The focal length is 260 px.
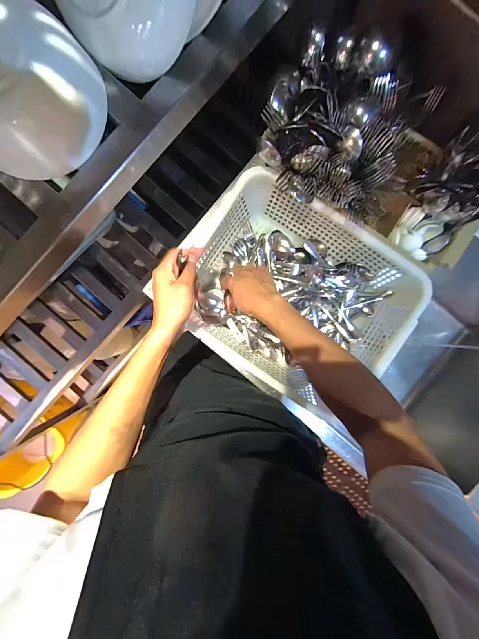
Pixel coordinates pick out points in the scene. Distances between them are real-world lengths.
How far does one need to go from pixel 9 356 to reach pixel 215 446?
835 millimetres

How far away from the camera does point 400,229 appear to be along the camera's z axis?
0.50 meters

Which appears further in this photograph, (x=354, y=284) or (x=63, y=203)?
(x=354, y=284)

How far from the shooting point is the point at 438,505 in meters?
0.23

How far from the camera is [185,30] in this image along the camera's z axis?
0.977ft

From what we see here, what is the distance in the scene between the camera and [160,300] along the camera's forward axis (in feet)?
1.29

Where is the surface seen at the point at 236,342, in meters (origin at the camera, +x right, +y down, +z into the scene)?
(-0.007, 0.050, 0.563)

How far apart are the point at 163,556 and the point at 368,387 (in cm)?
30.3

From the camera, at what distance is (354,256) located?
562 millimetres

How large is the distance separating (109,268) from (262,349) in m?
0.51

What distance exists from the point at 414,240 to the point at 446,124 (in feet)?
1.05

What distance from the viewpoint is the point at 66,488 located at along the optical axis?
31.3 cm

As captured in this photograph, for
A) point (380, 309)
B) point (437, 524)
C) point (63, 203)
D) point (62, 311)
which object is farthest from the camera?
point (62, 311)

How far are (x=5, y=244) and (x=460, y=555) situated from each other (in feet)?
1.86

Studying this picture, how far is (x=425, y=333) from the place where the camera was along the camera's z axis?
939mm

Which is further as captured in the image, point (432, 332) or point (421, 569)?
point (432, 332)

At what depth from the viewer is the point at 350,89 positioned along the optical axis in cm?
43.4

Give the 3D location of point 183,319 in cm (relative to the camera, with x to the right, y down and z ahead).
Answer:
(-8.5, 0.0, 39.8)

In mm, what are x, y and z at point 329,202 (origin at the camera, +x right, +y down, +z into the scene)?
(169, -219, 488)

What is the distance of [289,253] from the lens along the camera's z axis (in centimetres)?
59.5

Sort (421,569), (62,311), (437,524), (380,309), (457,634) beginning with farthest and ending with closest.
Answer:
(62,311) > (380,309) > (437,524) > (421,569) > (457,634)

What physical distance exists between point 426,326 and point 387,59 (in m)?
0.81

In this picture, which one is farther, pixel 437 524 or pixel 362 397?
pixel 362 397
